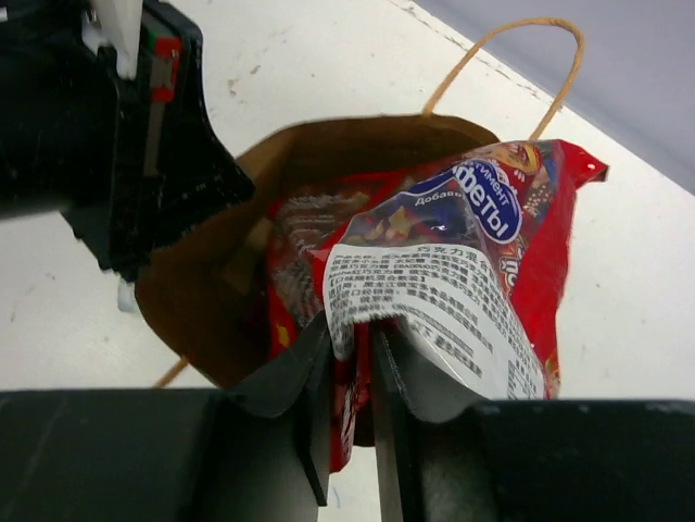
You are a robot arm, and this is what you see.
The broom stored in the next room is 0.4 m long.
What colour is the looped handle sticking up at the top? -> Tan
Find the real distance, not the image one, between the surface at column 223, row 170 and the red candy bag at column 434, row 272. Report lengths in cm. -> 13.1 cm.
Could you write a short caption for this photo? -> A robot gripper holds a shiny candy packet over an open paper bag.
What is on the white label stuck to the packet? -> Lines of dark printed text
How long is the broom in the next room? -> 0.4 m
